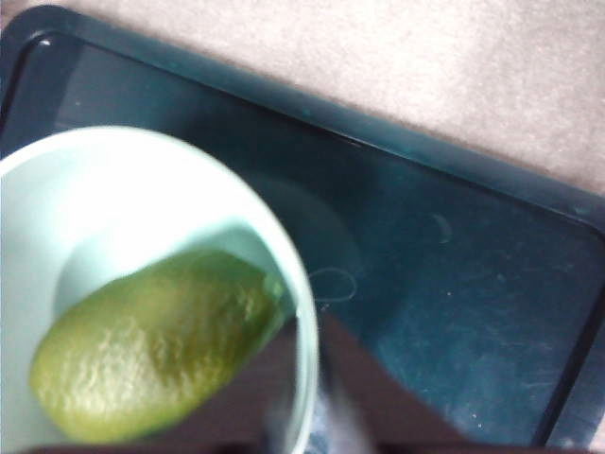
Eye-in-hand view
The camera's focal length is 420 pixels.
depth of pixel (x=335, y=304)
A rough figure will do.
158 millimeters
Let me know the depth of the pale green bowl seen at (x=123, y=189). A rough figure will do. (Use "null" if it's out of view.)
141 millimeters
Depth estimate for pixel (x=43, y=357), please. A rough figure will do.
122 millimeters
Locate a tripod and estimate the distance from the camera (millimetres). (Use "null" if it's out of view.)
null
